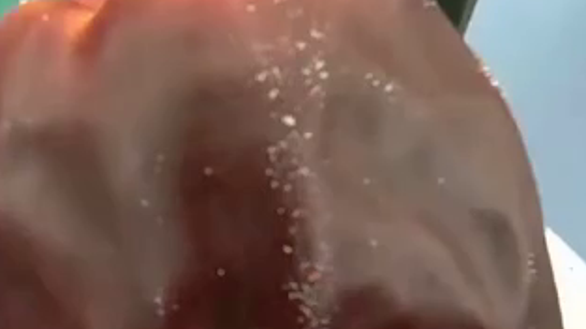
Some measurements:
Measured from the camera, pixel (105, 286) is 0.058 m away.
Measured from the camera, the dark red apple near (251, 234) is 0.059 m away.
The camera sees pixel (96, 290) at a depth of 0.058 m.
